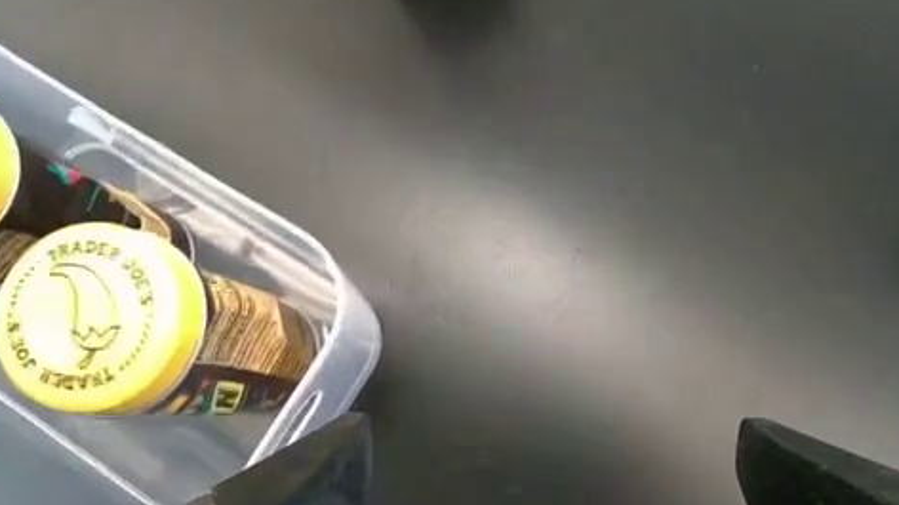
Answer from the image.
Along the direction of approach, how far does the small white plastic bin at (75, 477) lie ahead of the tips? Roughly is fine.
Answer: 12 cm
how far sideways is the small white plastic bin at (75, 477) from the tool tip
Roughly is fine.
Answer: left 18 cm
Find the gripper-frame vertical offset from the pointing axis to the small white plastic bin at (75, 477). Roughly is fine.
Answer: down 9 cm
